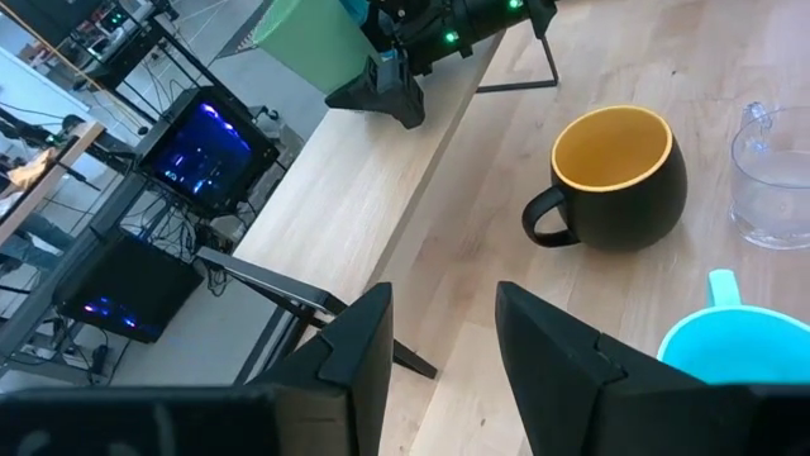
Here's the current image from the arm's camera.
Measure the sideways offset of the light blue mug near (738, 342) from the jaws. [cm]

right: 19.6 cm

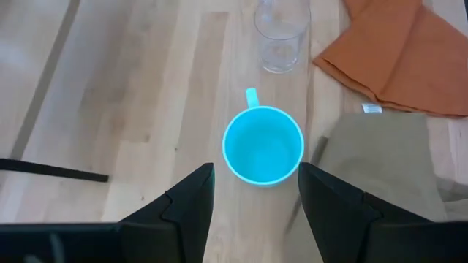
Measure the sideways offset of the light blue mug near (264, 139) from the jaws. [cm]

right: 2.9 cm

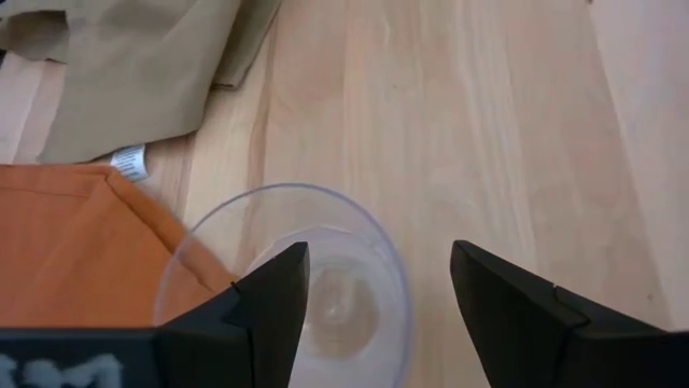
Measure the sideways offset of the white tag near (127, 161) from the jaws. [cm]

left: 14.8 cm

